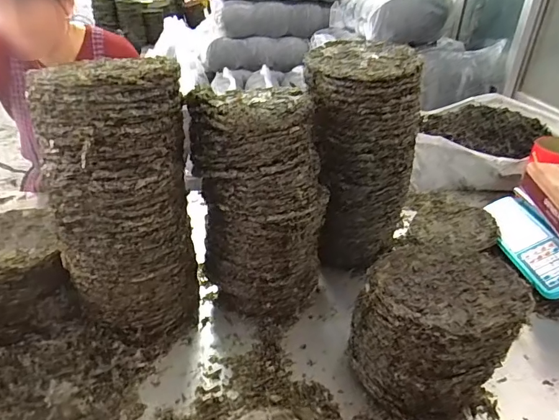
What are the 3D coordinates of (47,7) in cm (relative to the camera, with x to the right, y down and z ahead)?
(-51.1, -44.6, 95.3)

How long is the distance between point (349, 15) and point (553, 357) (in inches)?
94.51

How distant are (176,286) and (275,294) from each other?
17.2 centimetres

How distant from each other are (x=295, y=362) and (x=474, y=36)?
8.273 feet

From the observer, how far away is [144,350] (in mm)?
681

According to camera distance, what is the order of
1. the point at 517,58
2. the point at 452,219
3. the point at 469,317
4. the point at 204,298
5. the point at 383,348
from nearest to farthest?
the point at 469,317
the point at 383,348
the point at 204,298
the point at 452,219
the point at 517,58

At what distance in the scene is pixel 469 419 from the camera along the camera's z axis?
61.9 centimetres

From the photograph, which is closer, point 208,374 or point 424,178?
point 208,374

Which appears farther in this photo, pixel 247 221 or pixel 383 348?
pixel 247 221

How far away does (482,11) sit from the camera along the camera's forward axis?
244.8 centimetres

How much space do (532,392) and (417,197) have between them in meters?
0.76

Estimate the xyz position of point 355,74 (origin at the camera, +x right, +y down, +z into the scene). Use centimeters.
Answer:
(12.5, -21.9, 69.1)

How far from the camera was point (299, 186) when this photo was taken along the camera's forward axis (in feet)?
2.16

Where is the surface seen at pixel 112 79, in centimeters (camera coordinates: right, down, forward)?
(-21.0, -16.3, 53.9)

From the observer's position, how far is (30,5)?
0.92 metres

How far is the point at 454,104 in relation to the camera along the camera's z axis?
5.737ft

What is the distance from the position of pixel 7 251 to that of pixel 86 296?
0.507 feet

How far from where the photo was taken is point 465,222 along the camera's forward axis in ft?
3.55

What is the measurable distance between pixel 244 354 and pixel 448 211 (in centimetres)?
71.1

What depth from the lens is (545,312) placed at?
84.8 cm

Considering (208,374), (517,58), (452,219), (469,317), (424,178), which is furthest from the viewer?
(517,58)

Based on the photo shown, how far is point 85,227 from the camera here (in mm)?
601

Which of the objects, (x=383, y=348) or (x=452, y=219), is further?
(x=452, y=219)
